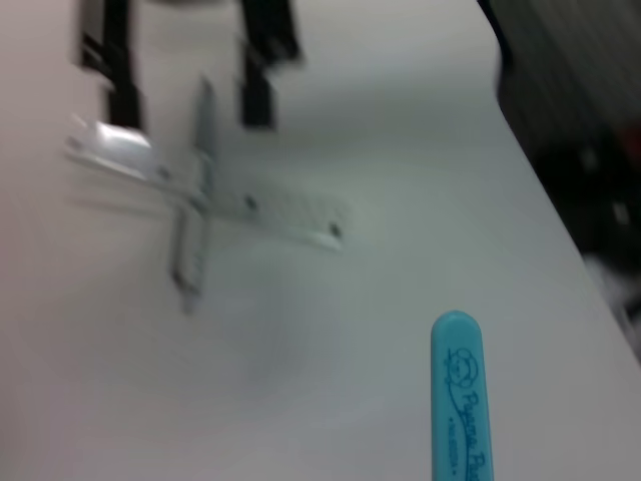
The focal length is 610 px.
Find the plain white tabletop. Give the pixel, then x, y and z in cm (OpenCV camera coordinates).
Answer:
(382, 130), at (4.3, -6.9, 37.7)

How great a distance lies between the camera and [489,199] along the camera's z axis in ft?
1.180

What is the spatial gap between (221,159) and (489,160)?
0.527 feet

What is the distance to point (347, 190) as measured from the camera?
14.05 inches

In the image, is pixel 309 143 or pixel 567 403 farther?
pixel 309 143

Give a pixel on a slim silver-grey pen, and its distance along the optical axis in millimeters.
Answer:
[197, 199], 340 millimeters

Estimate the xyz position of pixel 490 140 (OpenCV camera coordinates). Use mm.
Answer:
(109, -63, 378)

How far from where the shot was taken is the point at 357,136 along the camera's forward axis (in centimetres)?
37.4

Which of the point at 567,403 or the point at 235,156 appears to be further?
the point at 235,156

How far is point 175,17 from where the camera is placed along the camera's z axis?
0.407 m

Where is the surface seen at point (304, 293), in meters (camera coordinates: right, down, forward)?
(-0.004, 0.027, 0.328)

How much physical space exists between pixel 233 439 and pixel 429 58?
0.267 m

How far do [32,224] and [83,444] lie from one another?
125 millimetres

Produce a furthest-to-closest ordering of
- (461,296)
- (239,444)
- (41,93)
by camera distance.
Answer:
(41,93) → (461,296) → (239,444)

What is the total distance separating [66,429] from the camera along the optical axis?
0.292m

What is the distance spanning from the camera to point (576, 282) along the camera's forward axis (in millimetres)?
339

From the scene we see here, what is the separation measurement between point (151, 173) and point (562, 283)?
0.234m

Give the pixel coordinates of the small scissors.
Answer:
[458, 401]

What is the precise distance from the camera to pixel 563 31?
1084 mm

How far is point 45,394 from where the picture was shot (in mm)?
299
